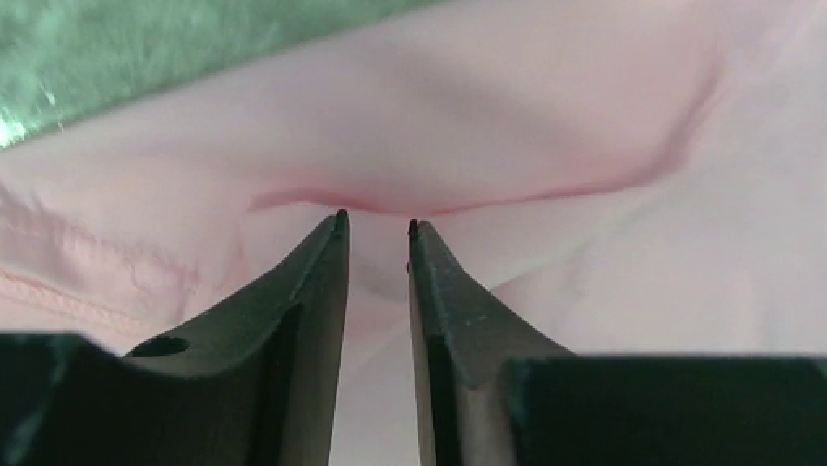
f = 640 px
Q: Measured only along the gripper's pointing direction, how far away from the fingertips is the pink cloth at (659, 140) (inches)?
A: ~3.4 in.
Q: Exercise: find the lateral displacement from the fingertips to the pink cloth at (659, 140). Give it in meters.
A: 0.107 m to the right.
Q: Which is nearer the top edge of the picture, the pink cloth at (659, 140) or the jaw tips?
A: The pink cloth at (659, 140).
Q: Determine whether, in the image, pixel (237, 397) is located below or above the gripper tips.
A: Below.
